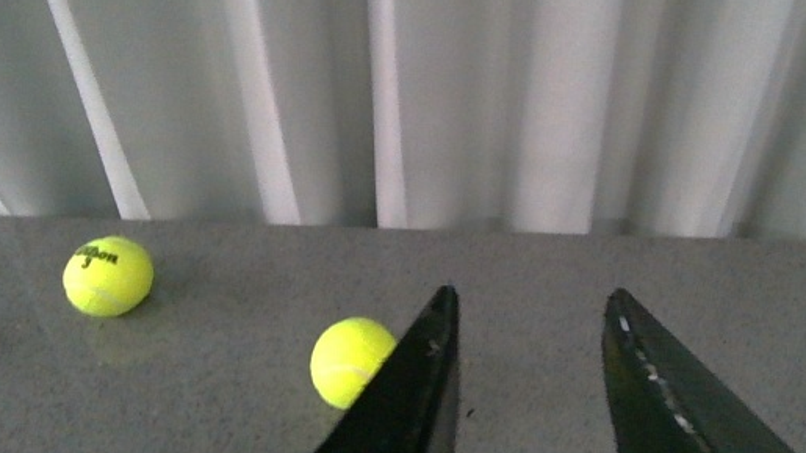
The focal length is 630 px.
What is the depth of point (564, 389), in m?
0.509
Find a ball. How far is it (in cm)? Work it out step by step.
Position in the image: (354, 345)
Edge pixels: (319, 392), (373, 321)
Span in pixels = sqrt((373 - 319)^2 + (392 - 321)^2) = 89 px
True span: about 6.4 cm
Distance from the camera = focal length * true span / span in pixels = 630 * 6.4 / 89 = 45.3 cm
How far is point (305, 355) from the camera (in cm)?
52.9
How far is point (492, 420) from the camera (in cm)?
48.1
